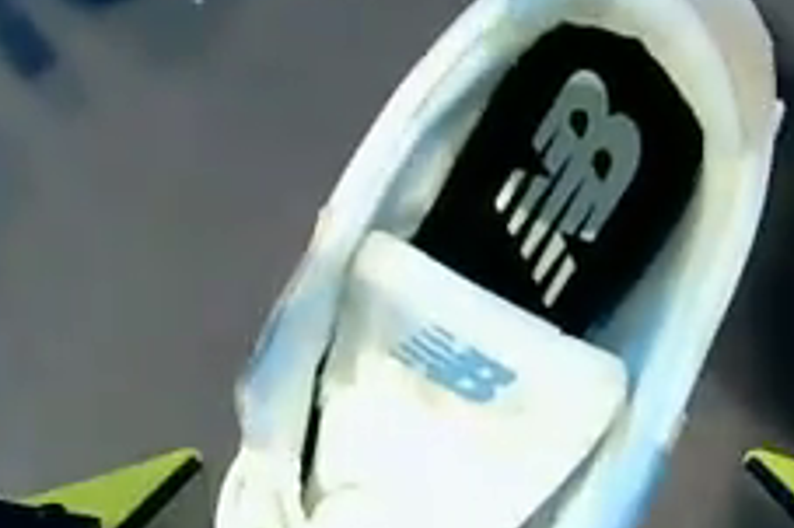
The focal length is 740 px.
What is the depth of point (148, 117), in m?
0.27
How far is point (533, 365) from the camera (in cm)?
14.8
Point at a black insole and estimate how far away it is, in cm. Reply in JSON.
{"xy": [571, 183], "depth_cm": 19.5}
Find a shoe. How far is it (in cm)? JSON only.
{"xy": [494, 323], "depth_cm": 15.2}
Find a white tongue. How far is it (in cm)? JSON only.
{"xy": [463, 410], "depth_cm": 15.3}
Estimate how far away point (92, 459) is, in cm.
28.6
